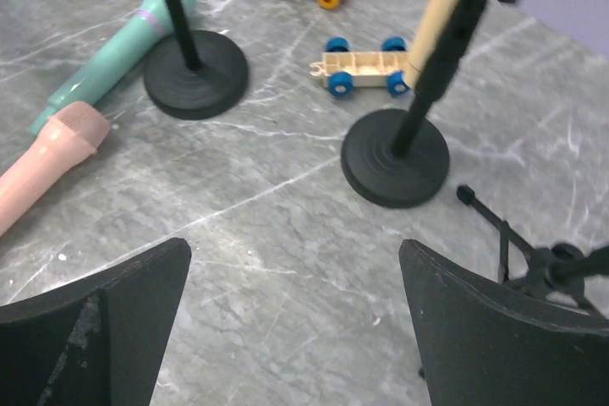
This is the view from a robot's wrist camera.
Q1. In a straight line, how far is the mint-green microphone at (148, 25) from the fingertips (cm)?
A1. 36.7 cm

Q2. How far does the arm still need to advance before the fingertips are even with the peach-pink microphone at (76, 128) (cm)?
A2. 18.6 cm

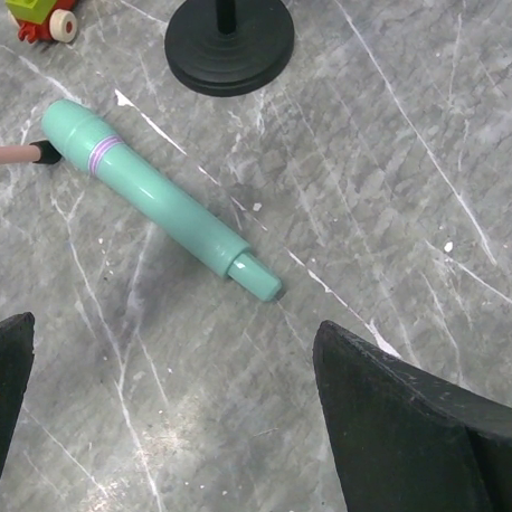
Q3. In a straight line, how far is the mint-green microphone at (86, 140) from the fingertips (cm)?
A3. 26.9 cm

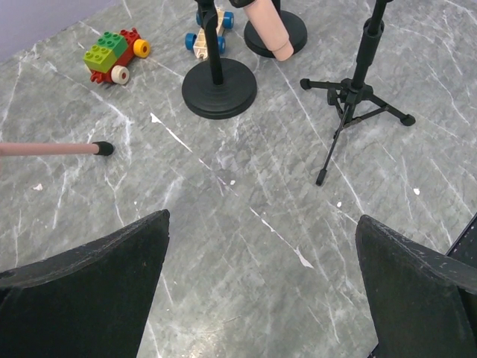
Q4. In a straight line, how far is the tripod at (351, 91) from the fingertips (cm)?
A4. 29.0 cm

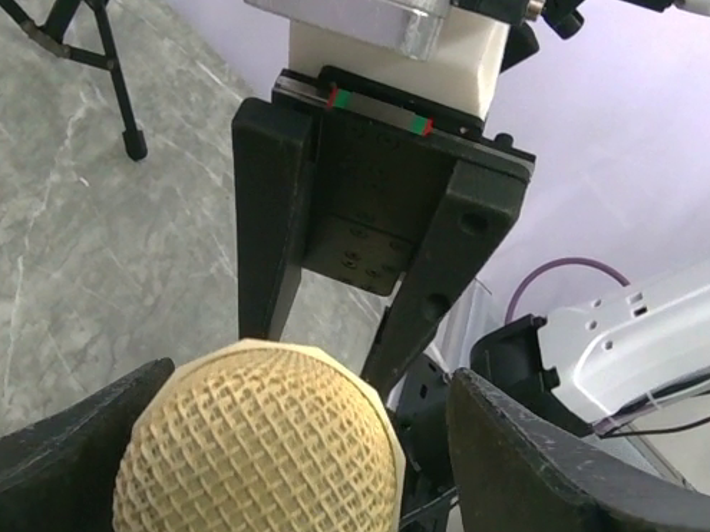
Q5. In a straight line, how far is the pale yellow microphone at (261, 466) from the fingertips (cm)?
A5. 5.6 cm

